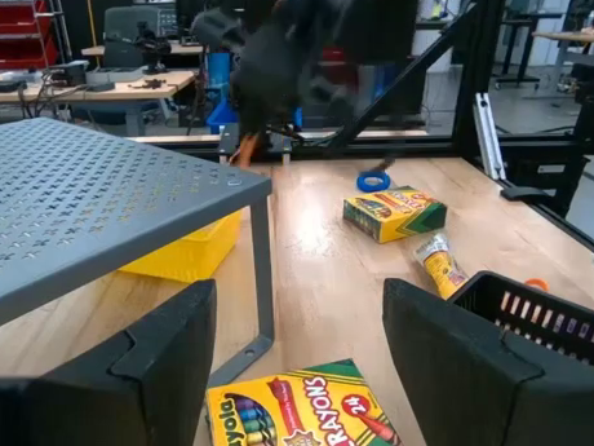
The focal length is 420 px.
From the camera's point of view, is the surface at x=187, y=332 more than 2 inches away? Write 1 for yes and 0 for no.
1
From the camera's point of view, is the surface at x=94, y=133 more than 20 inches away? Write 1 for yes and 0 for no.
0
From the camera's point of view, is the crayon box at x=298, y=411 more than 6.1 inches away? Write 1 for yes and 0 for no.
1
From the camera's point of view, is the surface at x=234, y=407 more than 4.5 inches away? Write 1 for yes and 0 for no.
1
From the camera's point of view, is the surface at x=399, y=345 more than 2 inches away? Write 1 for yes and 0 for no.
1
